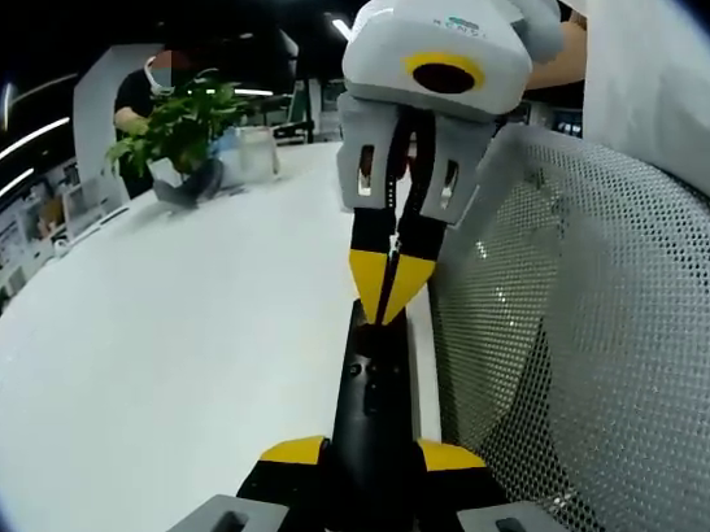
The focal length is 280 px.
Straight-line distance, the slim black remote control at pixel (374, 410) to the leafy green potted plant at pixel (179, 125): 26.1 inches.
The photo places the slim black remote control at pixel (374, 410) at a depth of 4.1 inches.
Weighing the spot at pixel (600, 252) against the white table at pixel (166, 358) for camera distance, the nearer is the spot at pixel (600, 252).
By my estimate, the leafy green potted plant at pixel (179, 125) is 18.2 inches from the camera.
